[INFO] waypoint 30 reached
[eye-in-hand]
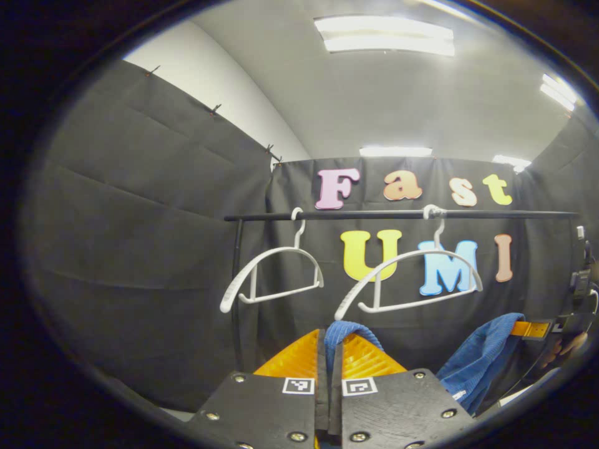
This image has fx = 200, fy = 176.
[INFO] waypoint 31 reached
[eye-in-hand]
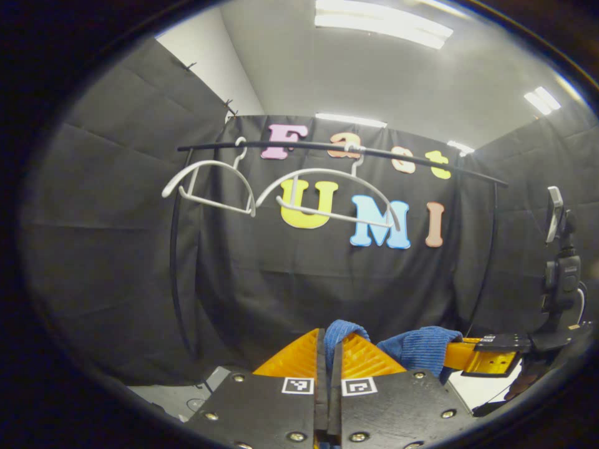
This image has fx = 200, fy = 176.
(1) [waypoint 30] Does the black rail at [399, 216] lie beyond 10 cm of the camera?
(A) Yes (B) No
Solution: A
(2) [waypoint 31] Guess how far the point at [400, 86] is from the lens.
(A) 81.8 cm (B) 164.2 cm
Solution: B
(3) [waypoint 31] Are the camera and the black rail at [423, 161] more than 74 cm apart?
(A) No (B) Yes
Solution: A
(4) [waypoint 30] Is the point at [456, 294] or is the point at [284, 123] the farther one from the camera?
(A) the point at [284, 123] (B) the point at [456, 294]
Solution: A
